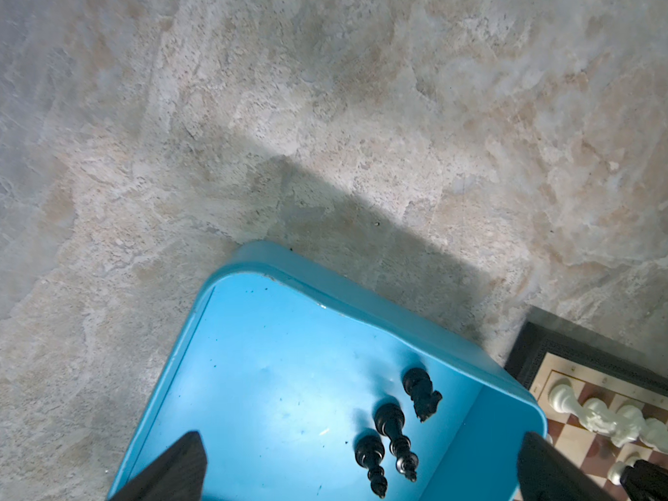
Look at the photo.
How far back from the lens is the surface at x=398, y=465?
173 mm
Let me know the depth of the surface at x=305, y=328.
194 mm
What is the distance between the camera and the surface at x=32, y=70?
160 mm
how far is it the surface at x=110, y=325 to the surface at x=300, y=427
119 mm
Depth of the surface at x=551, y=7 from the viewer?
181 mm
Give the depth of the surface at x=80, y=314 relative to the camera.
180 mm
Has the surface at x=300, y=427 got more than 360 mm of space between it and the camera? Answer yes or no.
no
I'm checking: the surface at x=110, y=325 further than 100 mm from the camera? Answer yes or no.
yes
